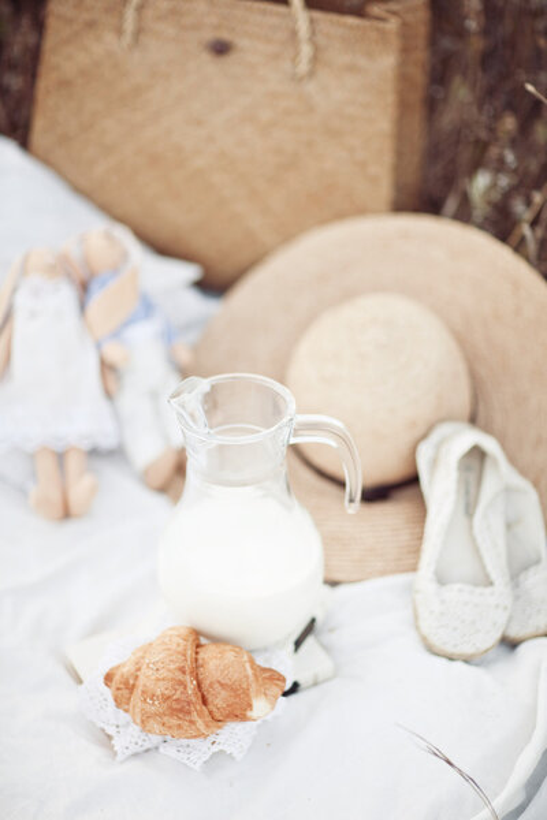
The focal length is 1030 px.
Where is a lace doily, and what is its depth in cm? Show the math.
Position in the image: (167, 745)
Opposite edges: (82, 709), (279, 712)
Span in pixels = √((279 − 82)² + (712 − 709)²) = 197 px
Physical span ≈ 14.0 cm
Depth = focal length × physical span / span in pixels = 1030 × 14.0 / 197 = 73.2 cm
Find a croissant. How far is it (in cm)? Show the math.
Position in the image: (192, 685)
Opposite edges: (104, 681), (283, 688)
Span in pixels = √((283 − 104)² + (688 − 681)²) = 179 px
Physical span ≈ 12.2 cm
Depth = focal length × physical span / span in pixels = 1030 × 12.2 / 179 = 70.2 cm
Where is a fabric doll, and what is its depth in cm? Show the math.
Position in the image: (133, 353)
Opposite edges: (100, 230), (174, 498)
Span in pixels = √((174 − 100)² + (498 − 230)²) = 278 px
Physical span ≈ 27.2 cm
Depth = focal length × physical span / span in pixels = 1030 × 27.2 / 278 = 100.8 cm
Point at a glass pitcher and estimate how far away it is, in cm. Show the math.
Position in the image: (246, 513)
Opposite edges: (241, 644), (249, 376)
Span in pixels = √((249 − 241)² + (644 − 376)²) = 268 px
Physical span ≈ 18.8 cm
Depth = focal length × physical span / span in pixels = 1030 × 18.8 / 268 = 72.3 cm
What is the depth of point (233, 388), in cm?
75.0
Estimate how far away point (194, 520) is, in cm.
73.0
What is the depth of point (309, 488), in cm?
97.1
